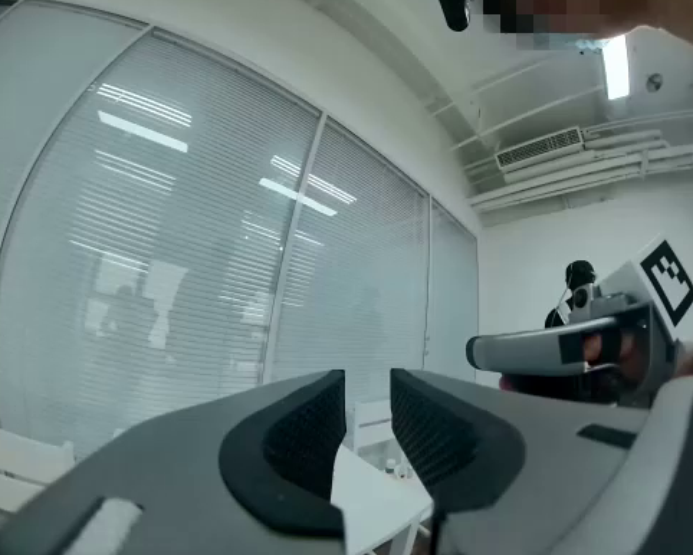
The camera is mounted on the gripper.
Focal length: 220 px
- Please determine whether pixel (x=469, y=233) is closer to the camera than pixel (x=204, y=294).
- no
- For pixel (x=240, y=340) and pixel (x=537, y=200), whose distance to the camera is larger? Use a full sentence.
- Of pixel (x=240, y=340) and pixel (x=537, y=200), the more distant from the viewpoint is pixel (x=537, y=200).
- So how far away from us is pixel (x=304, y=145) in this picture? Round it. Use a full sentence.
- Along the camera's viewing axis, pixel (x=304, y=145) is 1.0 m out.
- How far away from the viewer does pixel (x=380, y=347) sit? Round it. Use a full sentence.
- Relative to the camera, pixel (x=380, y=347) sits at a depth of 1.2 m.
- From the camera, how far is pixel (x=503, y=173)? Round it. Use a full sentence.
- Pixel (x=503, y=173) has a depth from the camera of 1.8 m.
